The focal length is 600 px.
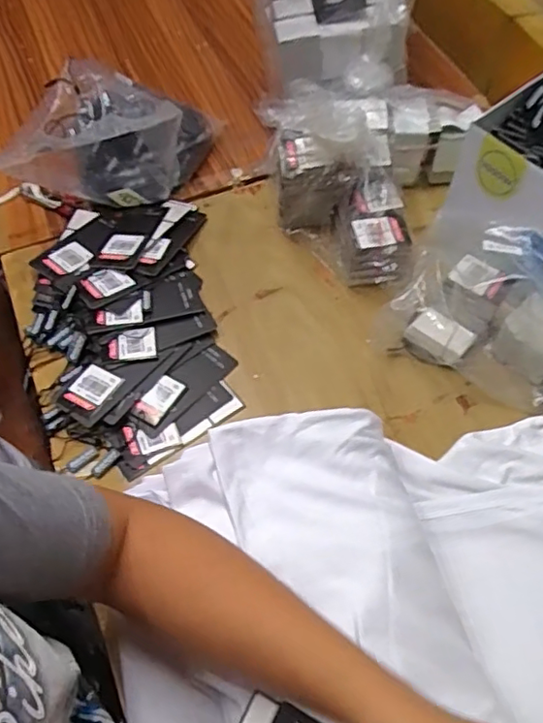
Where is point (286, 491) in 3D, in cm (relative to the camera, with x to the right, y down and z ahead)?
(1.0, 9.0, 40.2)

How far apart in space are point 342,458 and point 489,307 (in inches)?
8.86

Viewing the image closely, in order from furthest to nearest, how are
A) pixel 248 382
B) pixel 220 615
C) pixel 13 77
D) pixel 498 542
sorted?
1. pixel 13 77
2. pixel 248 382
3. pixel 498 542
4. pixel 220 615

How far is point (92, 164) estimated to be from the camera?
24.87 inches

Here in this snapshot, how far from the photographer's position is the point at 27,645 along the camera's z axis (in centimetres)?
24.4

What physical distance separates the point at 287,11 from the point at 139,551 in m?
0.552

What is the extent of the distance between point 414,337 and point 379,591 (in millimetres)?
262

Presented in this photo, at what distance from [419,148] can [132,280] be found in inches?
12.51

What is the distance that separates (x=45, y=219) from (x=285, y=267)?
271 mm

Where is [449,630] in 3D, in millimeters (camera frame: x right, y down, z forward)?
(113, 172, 367)

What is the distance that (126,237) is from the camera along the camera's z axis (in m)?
0.613

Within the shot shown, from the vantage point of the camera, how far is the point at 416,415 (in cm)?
52.6

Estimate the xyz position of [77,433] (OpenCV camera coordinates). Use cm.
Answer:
(-16.5, 6.3, 50.0)

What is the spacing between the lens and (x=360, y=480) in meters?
0.408

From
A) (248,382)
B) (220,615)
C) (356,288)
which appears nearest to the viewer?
(220,615)

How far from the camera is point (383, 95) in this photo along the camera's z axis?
2.080ft

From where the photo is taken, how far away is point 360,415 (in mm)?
440

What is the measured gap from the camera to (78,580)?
30.4 centimetres

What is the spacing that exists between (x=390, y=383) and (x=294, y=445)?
0.528 ft

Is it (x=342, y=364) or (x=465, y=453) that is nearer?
(x=465, y=453)

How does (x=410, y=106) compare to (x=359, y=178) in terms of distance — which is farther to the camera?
(x=410, y=106)

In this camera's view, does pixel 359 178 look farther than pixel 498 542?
Yes

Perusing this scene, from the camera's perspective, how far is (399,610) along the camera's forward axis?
356mm
